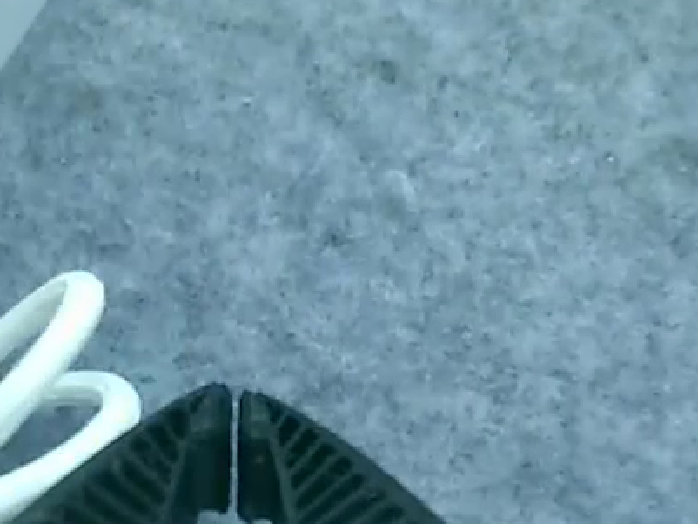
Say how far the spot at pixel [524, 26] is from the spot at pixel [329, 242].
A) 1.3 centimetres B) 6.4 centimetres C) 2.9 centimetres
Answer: B) 6.4 centimetres
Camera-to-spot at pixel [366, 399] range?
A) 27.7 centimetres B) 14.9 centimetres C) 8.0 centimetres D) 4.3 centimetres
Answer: B) 14.9 centimetres
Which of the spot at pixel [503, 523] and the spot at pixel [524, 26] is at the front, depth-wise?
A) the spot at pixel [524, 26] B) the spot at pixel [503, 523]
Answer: B) the spot at pixel [503, 523]
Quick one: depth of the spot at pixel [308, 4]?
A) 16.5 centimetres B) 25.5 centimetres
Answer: A) 16.5 centimetres
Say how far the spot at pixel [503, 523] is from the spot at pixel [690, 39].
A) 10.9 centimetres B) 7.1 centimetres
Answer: A) 10.9 centimetres
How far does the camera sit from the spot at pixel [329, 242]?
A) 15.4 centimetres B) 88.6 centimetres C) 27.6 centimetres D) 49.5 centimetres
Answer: A) 15.4 centimetres
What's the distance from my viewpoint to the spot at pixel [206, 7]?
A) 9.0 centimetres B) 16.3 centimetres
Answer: B) 16.3 centimetres
